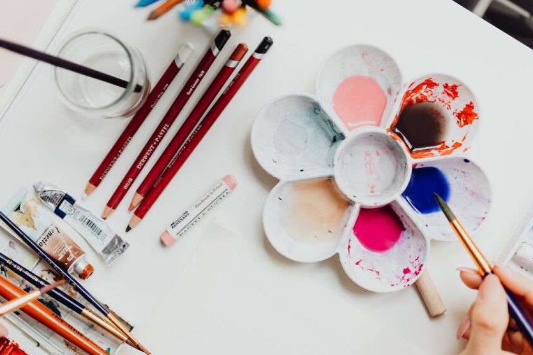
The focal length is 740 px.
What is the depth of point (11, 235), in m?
0.552
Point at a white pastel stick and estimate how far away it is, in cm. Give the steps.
Pixel: (198, 211)
Opposite edges: (163, 243), (235, 178)
Apparent span = √((235 − 163)² + (243 − 178)²) = 97 px
Actual span ≈ 7.2 cm
Depth = focal length × actual span ÷ apparent span = 740 × 7.2 ÷ 97 = 54.9 cm
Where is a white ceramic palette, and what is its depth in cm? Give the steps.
Pixel: (368, 167)
Opposite edges: (290, 258), (452, 77)
Apparent span = √((452 − 290)² + (258 − 77)²) = 243 px
Actual span ≈ 17.6 cm
Depth = focal length × actual span ÷ apparent span = 740 × 17.6 ÷ 243 = 53.6 cm
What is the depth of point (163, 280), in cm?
55.4
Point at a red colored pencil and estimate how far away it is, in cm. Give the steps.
Pixel: (201, 132)
Opposite edges: (127, 229), (269, 37)
Apparent span = √((269 − 127)² + (229 − 37)²) = 239 px
Actual span ≈ 17.5 cm
Depth = focal length × actual span ÷ apparent span = 740 × 17.5 ÷ 239 = 54.2 cm
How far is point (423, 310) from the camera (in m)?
0.554
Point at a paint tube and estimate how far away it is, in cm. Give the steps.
Pixel: (82, 221)
Opposite edges: (36, 182), (122, 254)
Apparent span = √((122 − 36)² + (254 − 182)²) = 112 px
Actual span ≈ 8.3 cm
Depth = focal length × actual span ÷ apparent span = 740 × 8.3 ÷ 112 = 54.8 cm
